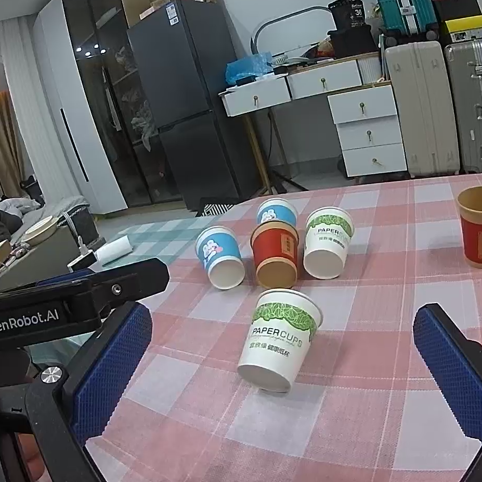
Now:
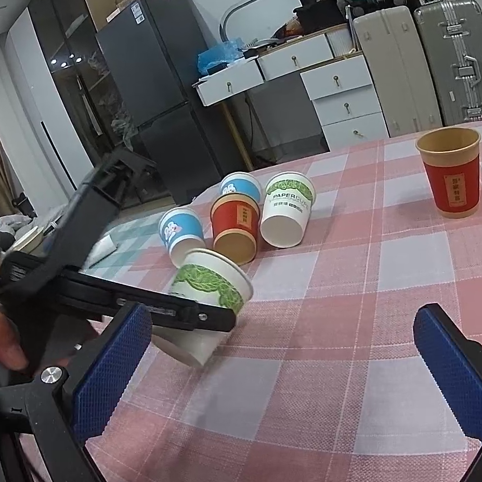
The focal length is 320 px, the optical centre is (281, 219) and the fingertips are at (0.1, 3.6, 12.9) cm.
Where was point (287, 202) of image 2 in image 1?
[331, 237]
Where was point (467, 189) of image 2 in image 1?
out of view
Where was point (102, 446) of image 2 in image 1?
[141, 457]
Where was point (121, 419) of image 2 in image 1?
[161, 432]
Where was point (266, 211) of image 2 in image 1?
[311, 244]
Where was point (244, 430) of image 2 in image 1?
[293, 448]
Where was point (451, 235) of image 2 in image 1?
[477, 285]
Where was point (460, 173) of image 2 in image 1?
out of view
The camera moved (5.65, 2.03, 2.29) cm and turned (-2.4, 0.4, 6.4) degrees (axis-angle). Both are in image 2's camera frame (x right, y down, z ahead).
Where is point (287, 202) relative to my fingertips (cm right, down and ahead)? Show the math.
Same point in image 1: (331, 237)
Lens distortion: small
Corrected for the turn = (331, 237) rotated by (2.4, -0.4, -6.4) degrees = (330, 218)
Shift in x = 330 - 287 = 43 px
Pixels from centre = 330 - 281 = 49 px
Depth = (focal length · move right - pixels from centre · move ahead) / shift = (320 · 5.65 - 49 · 2.29) / 43 = (1808 - 112.21) / 43 = 1695.79 / 43 = 39.4 cm
Right of the camera = (x - centre x) · depth / focal length = (287 - 281) · 39.4 / 320 = 0.7 cm
Down from the camera = (y - centre y) · depth / focal length = (202 - 219) · 39.4 / 320 = -2.1 cm
From the fingertips = (right, down, depth) - fingertips = (0.7, -2.1, 39.4) - (0.1, 3.6, 12.9) = (0.6, -5.7, 26.5) cm
Is that point where the fingertips would close? no
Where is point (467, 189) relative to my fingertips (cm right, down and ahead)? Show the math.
Same point in image 1: out of view, so can't triangulate
Depth by eye ≈ 29.3 cm
Right of the camera ≈ 19.4 cm
Down from the camera ≈ -3.2 cm
From the fingertips = (right, down, depth) - fingertips = (19.4, -3.2, 29.3) - (0.1, 3.6, 12.9) = (19.3, -6.8, 16.4) cm
Is that point where the fingertips would close? no
